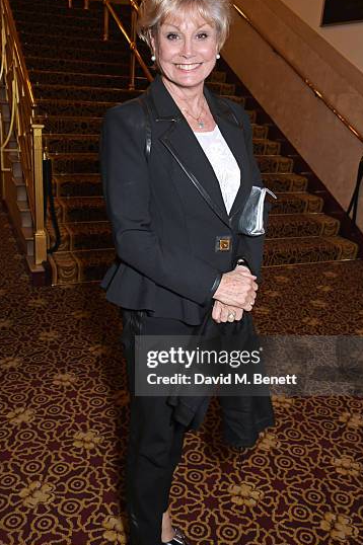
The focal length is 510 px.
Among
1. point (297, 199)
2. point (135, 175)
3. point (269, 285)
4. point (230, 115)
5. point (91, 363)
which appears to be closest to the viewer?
point (135, 175)

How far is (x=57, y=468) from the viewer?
7.48ft

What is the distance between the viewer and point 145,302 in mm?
1368

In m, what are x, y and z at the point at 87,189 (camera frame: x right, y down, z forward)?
(-0.91, -0.81, 4.96)

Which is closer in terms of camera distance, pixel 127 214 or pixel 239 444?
pixel 127 214

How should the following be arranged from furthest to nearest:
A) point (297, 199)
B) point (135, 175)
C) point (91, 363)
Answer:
point (297, 199), point (91, 363), point (135, 175)

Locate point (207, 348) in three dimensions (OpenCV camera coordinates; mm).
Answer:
(73, 216, 1446)

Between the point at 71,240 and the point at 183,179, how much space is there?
10.9 feet

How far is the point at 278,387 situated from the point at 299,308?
1114 mm

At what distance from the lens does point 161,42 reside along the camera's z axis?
52.3 inches

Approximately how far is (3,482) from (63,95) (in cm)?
481

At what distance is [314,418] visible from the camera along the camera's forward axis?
9.04ft

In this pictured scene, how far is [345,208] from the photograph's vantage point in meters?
5.70

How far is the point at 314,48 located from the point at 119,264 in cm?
530

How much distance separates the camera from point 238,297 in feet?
4.44

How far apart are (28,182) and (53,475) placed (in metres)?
2.91

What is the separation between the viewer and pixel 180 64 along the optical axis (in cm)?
133

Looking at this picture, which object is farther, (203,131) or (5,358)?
(5,358)

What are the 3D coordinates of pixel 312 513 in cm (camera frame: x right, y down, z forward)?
(54, 100, 213)

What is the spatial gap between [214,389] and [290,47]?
5646 mm

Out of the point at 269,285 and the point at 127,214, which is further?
the point at 269,285

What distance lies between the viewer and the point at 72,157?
5114 mm

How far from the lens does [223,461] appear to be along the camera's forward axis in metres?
2.39
